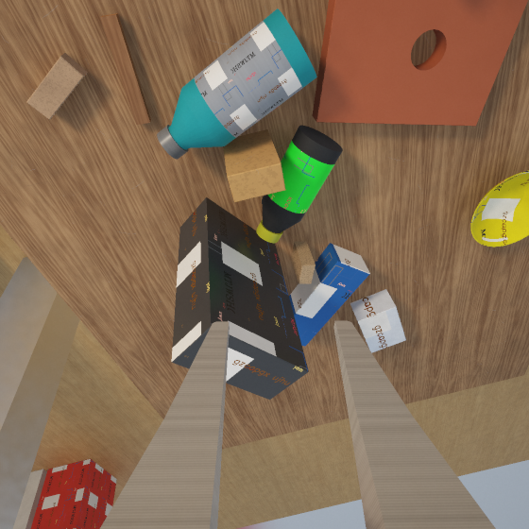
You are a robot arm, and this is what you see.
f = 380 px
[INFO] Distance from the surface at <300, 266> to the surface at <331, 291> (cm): 7.3
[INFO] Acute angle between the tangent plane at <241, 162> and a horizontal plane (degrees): 90
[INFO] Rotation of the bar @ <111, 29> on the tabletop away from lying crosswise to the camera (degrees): 83
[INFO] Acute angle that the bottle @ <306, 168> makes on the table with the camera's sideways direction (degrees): 65
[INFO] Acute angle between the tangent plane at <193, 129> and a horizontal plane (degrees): 33
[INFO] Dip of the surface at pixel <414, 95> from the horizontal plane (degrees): 0
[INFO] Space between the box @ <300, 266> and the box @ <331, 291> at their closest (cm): 1.9
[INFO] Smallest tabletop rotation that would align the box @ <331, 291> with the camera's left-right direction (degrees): 61
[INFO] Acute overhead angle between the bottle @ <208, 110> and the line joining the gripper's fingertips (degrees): 35
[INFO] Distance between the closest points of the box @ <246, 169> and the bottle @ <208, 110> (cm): 0.8
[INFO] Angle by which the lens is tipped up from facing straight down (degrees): 40
